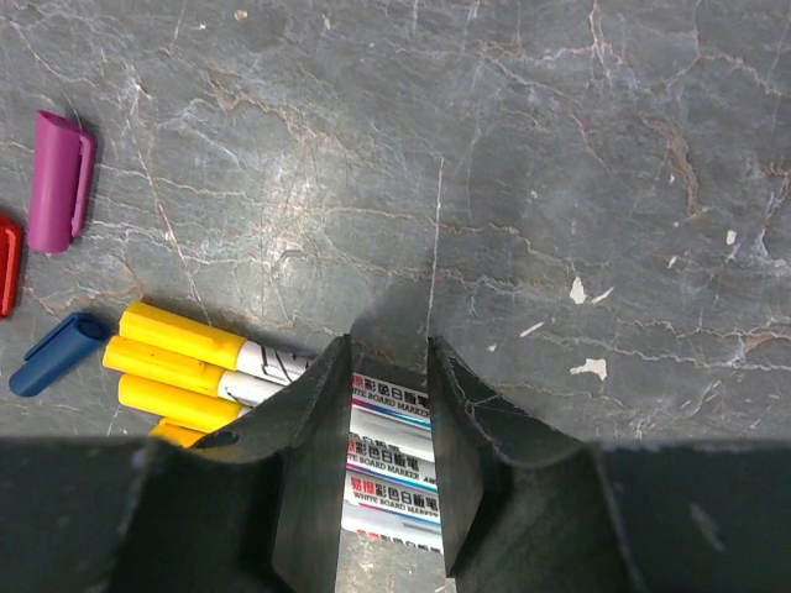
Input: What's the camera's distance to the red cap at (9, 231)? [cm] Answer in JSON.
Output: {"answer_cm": 15.4}
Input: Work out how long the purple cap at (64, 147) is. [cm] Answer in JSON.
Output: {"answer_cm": 4.1}
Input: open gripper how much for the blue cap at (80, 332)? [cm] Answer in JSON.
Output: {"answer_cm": 1.4}
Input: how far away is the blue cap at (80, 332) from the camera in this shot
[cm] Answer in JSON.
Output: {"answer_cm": 15.6}
